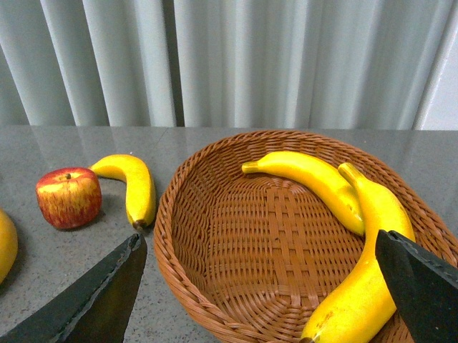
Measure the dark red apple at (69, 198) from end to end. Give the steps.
True size ≈ 7.3 cm
Edge pixels: (62, 169), (77, 226)
Size in pixels = √((77 − 62)² + (226 − 169)²) = 59 px
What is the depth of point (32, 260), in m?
0.303
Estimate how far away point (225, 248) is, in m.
0.299
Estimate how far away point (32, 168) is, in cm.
48.5
